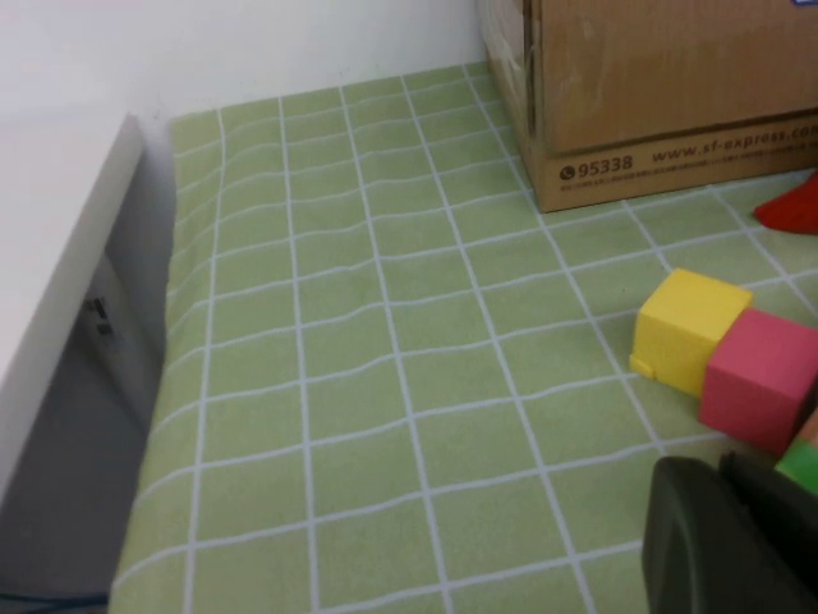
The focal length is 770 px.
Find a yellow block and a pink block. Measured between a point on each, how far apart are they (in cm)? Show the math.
Yellow block: pixel (692, 328), depth ≈ 32.0 cm
Pink block: pixel (764, 376), depth ≈ 29.4 cm
Offset across the image ≈ 2.5 cm
Depth offset = 32.0 − 29.4 = 2.6 cm
Straight-line distance = √(offset across the image² + depth offset²) = √(2.5² + 2.6²) = 3.6 cm
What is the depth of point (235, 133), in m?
0.597
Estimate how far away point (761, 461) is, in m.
0.309
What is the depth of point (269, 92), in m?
0.631
